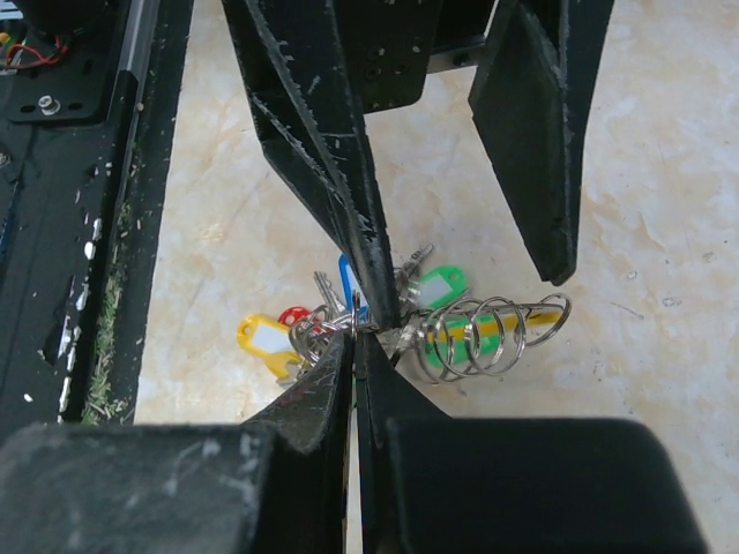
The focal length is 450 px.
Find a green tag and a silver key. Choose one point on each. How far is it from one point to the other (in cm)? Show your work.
Green tag: at (442, 285), depth: about 26.3 cm
Silver key: at (335, 305), depth: about 26.5 cm
Gap in the image plane: about 6.3 cm
Depth gap = 26.5 - 26.3 = 0.2 cm
Distance = sqrt(gap in the image plane^2 + depth gap^2) = sqrt(6.3^2 + 0.2^2) = 6.3 cm
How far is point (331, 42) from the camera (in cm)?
9.8
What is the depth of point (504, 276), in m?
0.268
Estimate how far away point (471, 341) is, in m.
0.243
